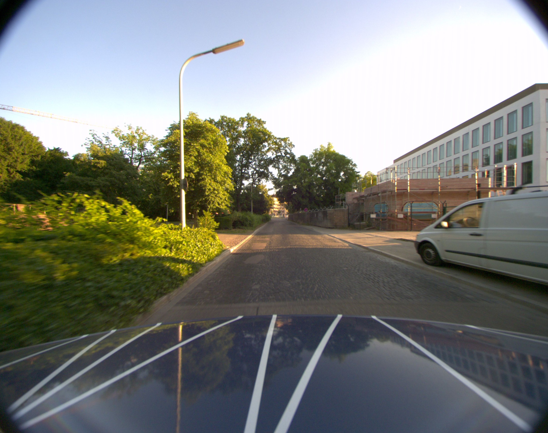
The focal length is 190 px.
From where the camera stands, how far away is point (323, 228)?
23.3 metres

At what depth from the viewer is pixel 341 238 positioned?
1380 cm

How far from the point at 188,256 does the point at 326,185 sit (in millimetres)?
43959

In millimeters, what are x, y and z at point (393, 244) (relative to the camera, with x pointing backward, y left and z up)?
(-10207, -6301, -1365)

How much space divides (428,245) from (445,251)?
0.53 metres

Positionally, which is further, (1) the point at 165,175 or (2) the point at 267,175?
(2) the point at 267,175

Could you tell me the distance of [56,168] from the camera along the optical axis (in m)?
27.6

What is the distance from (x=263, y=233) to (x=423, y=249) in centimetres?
1375

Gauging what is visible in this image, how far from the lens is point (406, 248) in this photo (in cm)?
887

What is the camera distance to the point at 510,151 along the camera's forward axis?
2818 cm

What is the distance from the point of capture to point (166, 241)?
6367mm

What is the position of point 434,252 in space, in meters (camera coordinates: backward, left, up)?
(-5.40, -4.47, -0.96)

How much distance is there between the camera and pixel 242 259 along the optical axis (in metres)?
7.88

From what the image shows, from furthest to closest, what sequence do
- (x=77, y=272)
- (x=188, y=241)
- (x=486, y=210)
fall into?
(x=188, y=241) → (x=486, y=210) → (x=77, y=272)

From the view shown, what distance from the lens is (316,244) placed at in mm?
11173

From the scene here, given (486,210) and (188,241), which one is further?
(188,241)

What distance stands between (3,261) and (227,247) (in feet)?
26.3

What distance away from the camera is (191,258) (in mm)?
6136

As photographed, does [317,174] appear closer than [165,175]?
No

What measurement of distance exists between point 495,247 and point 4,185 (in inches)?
1643

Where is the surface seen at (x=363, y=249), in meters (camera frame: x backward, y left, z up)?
(-9.39, -4.32, -1.50)

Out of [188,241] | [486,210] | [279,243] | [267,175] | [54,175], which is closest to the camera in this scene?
[486,210]

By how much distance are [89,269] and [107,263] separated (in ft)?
0.93
